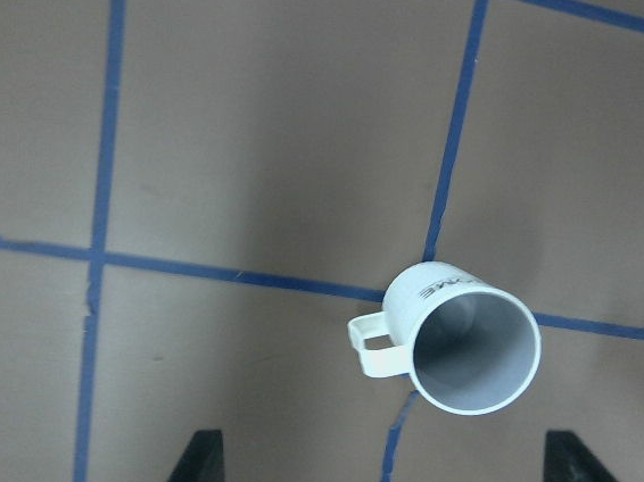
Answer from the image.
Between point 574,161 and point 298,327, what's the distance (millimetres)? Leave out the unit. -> 258
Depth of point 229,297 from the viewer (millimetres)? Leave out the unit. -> 420
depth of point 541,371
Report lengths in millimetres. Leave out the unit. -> 447
